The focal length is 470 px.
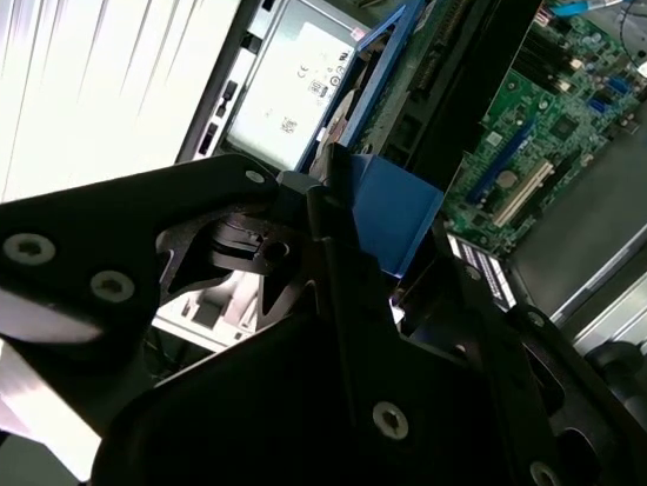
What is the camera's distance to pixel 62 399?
65 millimetres

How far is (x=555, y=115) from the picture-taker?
45.0 cm

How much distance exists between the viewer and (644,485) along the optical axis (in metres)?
0.083

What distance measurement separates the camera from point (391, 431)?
0.066m

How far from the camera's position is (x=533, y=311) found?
121mm

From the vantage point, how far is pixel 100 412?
6.5 cm

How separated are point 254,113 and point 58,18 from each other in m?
0.282

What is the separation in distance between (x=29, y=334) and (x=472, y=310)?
83mm

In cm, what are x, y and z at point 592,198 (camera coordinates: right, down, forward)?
(26.1, -4.3, 43.9)

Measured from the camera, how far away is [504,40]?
12.3cm

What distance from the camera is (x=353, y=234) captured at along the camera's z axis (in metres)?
0.106

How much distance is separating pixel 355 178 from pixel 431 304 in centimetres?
3.9

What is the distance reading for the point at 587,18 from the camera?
0.406 m

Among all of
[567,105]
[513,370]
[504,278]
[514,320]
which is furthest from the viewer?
[504,278]

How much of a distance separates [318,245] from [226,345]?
611 mm

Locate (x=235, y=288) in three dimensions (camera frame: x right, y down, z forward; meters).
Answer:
(-0.113, 0.059, 0.610)

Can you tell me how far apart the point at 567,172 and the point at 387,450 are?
496mm

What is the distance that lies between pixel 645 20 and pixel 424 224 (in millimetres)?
382

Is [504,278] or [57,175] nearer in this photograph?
[504,278]

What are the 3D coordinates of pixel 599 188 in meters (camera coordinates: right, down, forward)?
(0.267, -0.052, 0.437)

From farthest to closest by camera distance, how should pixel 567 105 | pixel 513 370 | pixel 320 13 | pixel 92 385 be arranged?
pixel 567 105
pixel 320 13
pixel 513 370
pixel 92 385

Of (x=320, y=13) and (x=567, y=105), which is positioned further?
(x=567, y=105)
